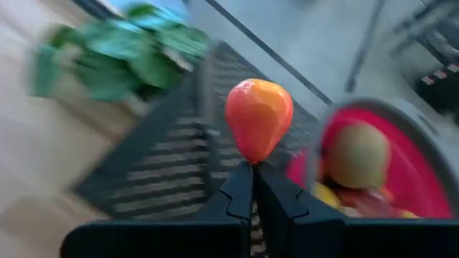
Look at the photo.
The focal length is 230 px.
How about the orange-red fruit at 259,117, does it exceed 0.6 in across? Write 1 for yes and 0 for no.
1

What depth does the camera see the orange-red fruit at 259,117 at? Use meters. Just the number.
0.10

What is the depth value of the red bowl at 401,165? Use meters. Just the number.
0.25

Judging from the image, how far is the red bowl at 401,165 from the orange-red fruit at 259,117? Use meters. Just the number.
0.24

